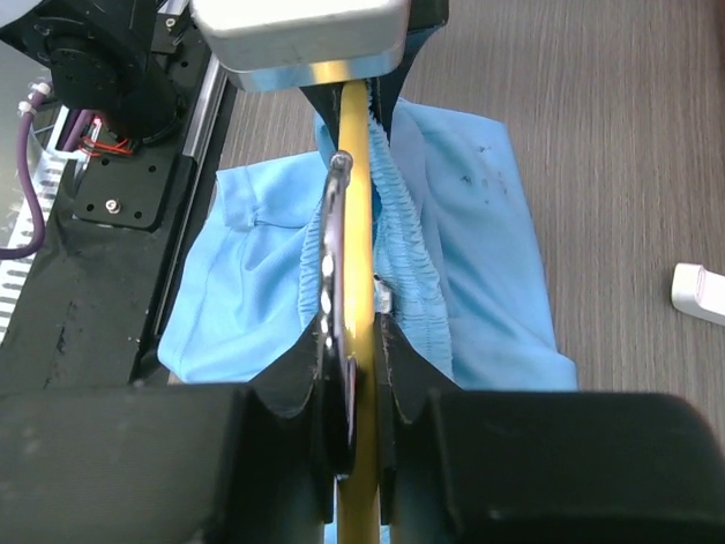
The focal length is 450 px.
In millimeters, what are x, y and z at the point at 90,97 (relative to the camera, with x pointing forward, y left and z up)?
(294, 178, 114)

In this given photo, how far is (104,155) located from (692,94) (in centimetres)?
49.4

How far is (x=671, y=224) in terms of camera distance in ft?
1.15

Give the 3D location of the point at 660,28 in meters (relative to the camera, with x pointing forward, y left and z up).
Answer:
(0.394, -0.265, 0.216)

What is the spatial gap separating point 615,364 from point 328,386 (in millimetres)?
303

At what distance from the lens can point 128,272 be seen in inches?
13.83

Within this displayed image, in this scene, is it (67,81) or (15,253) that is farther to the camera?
(15,253)

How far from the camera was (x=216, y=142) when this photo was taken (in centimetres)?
38.2

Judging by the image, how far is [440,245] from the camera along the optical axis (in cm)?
31.5

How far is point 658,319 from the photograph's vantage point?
1.089 feet

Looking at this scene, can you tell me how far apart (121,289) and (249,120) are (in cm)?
17.2

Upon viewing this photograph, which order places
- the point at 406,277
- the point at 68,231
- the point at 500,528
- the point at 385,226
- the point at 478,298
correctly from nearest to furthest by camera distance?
the point at 500,528, the point at 385,226, the point at 406,277, the point at 478,298, the point at 68,231

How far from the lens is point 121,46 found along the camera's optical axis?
26.6 centimetres

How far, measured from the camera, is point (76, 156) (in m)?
0.38

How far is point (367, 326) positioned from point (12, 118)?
1.403 feet

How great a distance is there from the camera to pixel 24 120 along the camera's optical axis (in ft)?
1.24

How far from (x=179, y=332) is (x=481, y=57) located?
0.34 metres

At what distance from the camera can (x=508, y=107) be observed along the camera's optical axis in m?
0.38

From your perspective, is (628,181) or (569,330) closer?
(569,330)

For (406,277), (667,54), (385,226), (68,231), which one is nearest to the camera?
(385,226)

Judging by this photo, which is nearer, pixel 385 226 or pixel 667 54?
pixel 385 226

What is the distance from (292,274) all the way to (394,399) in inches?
10.43

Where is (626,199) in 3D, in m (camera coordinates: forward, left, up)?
(0.356, -0.211, 0.058)
